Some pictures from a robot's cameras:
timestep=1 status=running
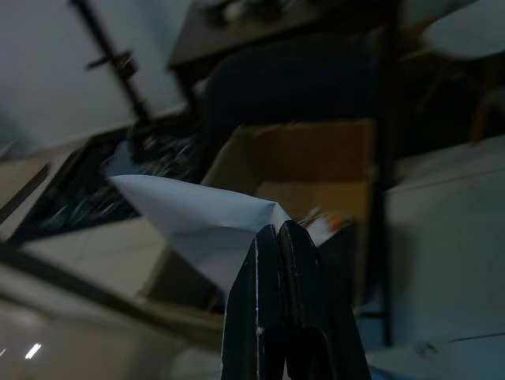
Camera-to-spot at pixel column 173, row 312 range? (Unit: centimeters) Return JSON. {"estimate_cm": 45.9}
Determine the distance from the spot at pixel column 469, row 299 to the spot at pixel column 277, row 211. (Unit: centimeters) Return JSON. {"estimate_cm": 96.1}
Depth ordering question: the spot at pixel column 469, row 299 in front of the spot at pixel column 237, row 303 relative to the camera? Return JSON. {"estimate": false}
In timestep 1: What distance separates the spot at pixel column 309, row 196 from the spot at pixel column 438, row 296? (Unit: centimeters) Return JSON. {"estimate_cm": 47.4}
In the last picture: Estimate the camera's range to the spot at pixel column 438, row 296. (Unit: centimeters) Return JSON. {"estimate_cm": 86.7}
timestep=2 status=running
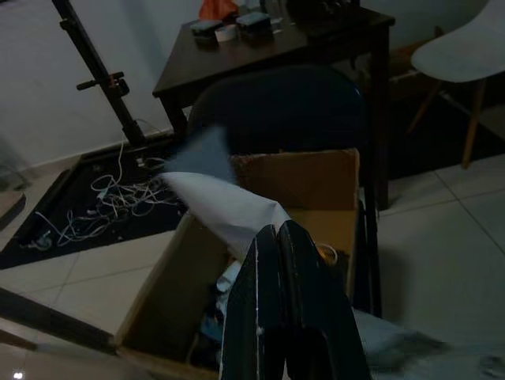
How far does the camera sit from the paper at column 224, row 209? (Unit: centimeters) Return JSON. {"estimate_cm": 12.3}
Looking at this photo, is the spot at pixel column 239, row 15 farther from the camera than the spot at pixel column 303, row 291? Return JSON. {"estimate": true}
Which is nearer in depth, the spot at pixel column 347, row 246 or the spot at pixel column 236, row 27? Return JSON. {"estimate": "spot at pixel column 347, row 246"}
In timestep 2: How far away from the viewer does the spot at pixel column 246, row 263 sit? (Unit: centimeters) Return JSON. {"estimate_cm": 8.6}
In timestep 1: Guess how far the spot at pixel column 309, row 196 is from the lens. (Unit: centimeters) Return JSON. {"estimate_cm": 75.4}
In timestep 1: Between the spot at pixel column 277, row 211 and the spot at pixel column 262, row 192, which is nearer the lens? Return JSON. {"estimate": "spot at pixel column 277, row 211"}
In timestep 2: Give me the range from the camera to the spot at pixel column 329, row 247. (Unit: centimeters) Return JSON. {"estimate_cm": 65.0}
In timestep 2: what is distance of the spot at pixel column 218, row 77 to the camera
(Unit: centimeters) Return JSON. {"estimate_cm": 85.3}
